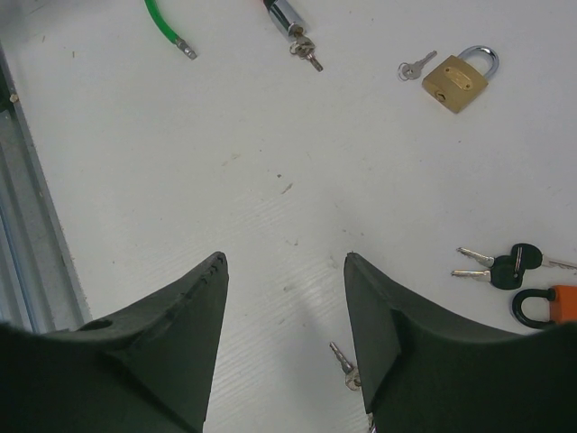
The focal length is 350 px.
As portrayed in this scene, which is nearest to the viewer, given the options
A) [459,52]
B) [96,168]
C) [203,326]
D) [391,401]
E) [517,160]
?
[391,401]

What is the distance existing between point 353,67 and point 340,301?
0.809 ft

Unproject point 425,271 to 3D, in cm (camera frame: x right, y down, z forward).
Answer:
(12.2, 4.7, 31.3)

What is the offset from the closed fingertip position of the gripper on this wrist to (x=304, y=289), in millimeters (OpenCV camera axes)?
(15, 47, 175)

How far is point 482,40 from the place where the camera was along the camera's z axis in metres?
0.364

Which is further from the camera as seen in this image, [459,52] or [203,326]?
[459,52]

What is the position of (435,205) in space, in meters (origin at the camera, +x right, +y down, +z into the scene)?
(0.136, -0.013, 0.327)

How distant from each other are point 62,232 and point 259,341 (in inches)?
9.64

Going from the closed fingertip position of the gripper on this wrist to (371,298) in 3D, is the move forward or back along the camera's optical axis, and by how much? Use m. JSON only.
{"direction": "back", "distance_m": 0.047}

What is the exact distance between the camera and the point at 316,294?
1.054 ft

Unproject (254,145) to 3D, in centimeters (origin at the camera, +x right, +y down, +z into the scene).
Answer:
(-3.7, -7.7, 36.9)

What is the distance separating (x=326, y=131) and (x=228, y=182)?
0.375ft

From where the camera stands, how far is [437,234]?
12.59 inches

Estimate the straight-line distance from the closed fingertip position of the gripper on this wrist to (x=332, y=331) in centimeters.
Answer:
18.6

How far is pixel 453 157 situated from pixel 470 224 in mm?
67

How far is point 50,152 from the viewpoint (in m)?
0.402

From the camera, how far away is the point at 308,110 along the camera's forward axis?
37.0cm

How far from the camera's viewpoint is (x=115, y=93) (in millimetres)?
412

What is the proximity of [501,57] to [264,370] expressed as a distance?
0.387 metres

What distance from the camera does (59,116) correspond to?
0.414 meters

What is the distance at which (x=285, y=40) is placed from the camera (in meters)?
0.398

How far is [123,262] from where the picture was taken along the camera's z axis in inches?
13.99

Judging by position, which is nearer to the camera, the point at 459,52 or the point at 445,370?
the point at 445,370

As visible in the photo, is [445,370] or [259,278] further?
[259,278]

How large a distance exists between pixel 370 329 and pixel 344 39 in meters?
0.367

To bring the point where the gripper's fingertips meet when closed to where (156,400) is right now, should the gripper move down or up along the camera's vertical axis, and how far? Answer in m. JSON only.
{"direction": "down", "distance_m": 0.019}

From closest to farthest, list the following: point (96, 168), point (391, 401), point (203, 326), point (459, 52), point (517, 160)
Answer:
point (391, 401)
point (203, 326)
point (517, 160)
point (459, 52)
point (96, 168)
